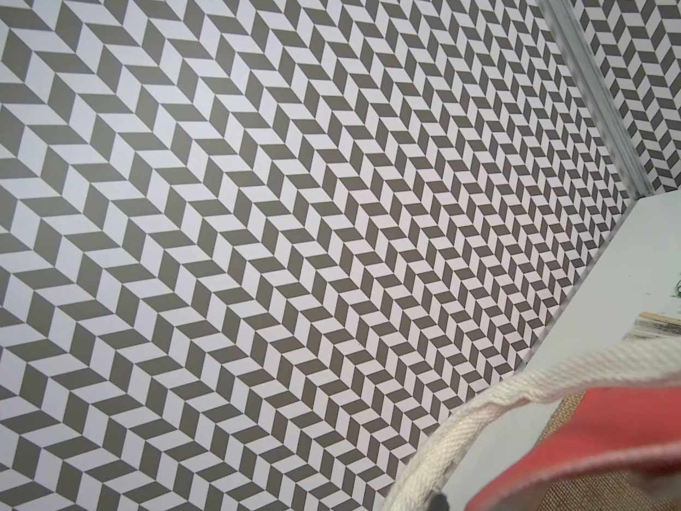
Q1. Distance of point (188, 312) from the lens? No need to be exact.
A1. 44cm

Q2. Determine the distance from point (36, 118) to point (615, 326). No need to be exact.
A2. 68cm

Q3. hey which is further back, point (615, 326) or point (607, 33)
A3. point (607, 33)

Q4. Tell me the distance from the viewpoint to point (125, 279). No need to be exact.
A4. 43cm

